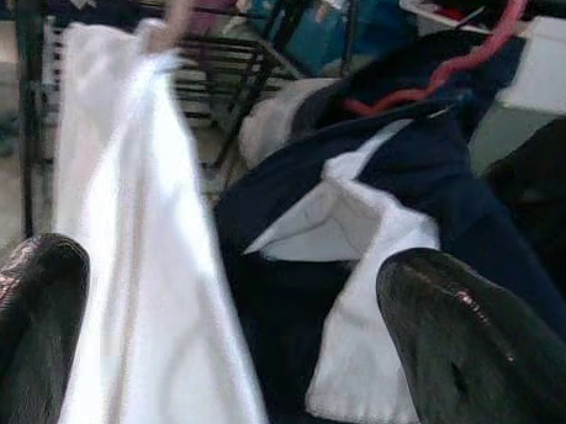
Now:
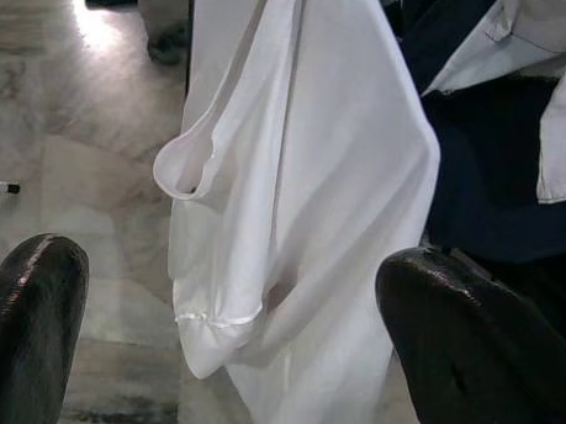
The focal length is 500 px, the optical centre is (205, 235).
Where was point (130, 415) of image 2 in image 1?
out of view
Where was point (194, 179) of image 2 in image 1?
hidden
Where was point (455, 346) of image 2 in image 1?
on the gripper
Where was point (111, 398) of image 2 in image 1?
out of view
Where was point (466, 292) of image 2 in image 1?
on the gripper
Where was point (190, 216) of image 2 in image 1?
out of view
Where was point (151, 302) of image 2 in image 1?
out of view
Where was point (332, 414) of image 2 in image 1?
out of view
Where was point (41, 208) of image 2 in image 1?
out of view
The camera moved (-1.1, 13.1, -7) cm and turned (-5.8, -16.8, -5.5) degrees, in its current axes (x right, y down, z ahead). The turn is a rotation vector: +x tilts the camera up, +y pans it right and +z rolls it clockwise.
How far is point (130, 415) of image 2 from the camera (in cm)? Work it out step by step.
In image 1: out of view, so can't triangulate
Depth by eye: about 83.4 cm
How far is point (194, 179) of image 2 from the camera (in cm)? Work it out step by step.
In image 1: hidden, so can't triangulate
Depth by eye: about 45.5 cm
